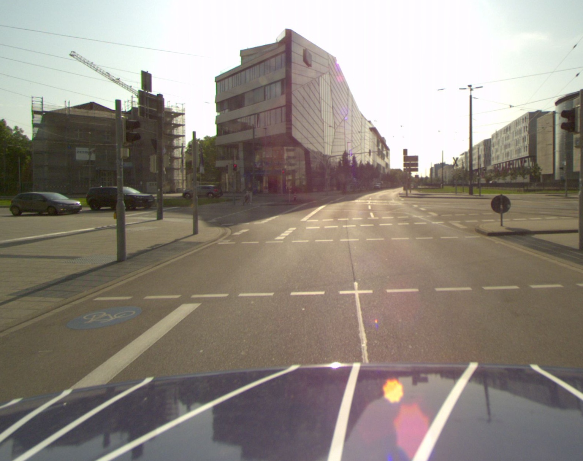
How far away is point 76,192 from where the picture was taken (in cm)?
6207

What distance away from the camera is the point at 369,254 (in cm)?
844

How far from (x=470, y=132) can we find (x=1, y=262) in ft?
129

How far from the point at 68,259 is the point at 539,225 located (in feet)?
45.7

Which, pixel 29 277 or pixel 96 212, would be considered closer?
pixel 29 277

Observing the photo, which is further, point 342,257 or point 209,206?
point 209,206

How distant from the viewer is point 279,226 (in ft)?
49.5

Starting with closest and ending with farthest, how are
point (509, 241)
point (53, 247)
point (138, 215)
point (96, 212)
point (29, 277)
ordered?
point (29, 277) < point (509, 241) < point (53, 247) < point (138, 215) < point (96, 212)

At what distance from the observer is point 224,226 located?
52.8 feet

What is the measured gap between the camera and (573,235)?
8.58m

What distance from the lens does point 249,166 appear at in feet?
192

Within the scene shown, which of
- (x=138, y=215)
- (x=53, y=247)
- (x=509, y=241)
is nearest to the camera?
(x=509, y=241)

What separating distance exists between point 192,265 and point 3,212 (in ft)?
90.2

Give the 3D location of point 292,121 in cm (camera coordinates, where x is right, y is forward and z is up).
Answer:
(49, 4470, 1420)

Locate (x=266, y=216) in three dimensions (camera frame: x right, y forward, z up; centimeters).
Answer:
(-112, 1945, 80)

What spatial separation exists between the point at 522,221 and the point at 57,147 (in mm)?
66121

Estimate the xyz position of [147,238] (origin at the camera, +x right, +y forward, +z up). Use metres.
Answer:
(-4.60, 12.78, -0.18)

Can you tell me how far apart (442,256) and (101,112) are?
6568 cm

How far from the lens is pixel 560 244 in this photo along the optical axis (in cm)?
799

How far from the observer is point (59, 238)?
12.9 metres

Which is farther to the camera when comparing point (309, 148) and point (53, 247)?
point (309, 148)

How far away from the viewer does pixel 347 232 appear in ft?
40.0

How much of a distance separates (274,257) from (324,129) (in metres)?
54.4
